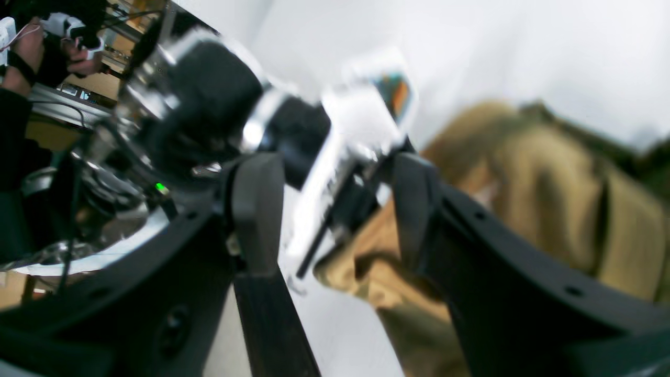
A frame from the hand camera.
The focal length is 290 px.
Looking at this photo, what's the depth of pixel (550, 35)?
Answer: 21.9 cm
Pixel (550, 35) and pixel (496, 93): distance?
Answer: 5.5 cm
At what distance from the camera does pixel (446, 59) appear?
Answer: 27.7 cm
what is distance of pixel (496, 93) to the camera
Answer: 23.6 cm
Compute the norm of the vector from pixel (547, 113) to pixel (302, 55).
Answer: 36.9 cm
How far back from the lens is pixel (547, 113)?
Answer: 20.3 cm
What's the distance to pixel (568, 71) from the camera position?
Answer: 20.5 cm
